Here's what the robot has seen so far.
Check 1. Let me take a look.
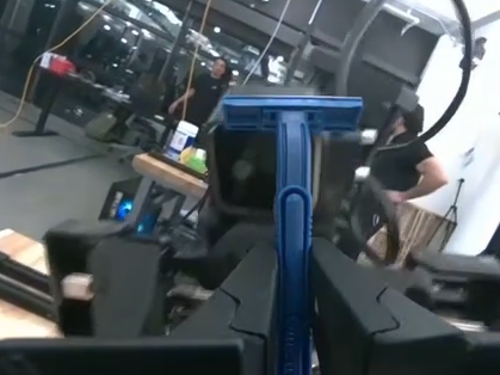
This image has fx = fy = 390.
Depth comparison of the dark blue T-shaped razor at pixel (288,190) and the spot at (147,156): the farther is the spot at (147,156).
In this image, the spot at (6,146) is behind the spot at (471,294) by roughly 12.1 feet.
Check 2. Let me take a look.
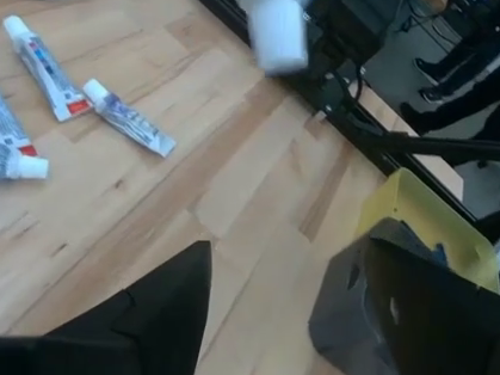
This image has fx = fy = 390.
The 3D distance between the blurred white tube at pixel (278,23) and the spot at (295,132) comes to 1.4 feet.
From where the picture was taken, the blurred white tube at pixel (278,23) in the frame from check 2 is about 0.4 feet away.
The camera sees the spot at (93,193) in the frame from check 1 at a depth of 12.0 feet.
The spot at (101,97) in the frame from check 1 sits 14.9 feet from the camera.
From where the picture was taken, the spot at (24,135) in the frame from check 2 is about 1.0 feet away.
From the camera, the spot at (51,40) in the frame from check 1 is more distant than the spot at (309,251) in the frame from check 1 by 15.1 feet.
